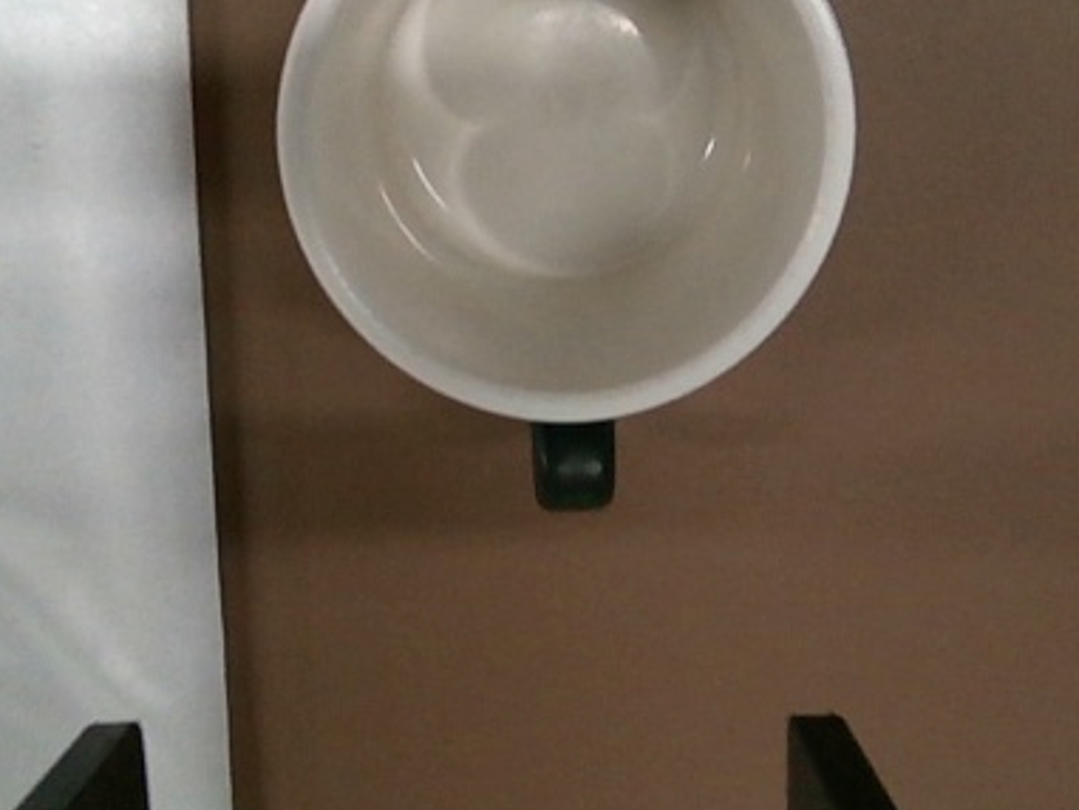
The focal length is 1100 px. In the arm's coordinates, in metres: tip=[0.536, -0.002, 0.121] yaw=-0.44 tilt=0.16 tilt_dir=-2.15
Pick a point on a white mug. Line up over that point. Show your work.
White mug: at (567, 126)
Going straight down, the gripper lands at: (505, 431)
Error right in the picture ≈ 0.016 m
Error up in the picture ≈ 0.078 m
Picture right, in the arm's axes = (cos(yaw), sin(yaw)) = (cos(-0.44), sin(-0.44)) = (0.905, -0.426)
Picture up, in the arm's axes = (-sin(yaw), cos(yaw)) = (0.426, 0.905)
Move = error right × picture right + error up × picture up = 0.016 × (0.905, -0.426) + 0.078 × (0.426, 0.905) = (0.048, 0.064) m
Target = tip + move = (0.536, -0.002) + (0.048, 0.064) = (0.584, 0.062) m
Length of the move = √(0.048² + 0.064²) = 0.080 m
Lined up already (within 0.02 m)? 0.080 ≥ 0.02, so no
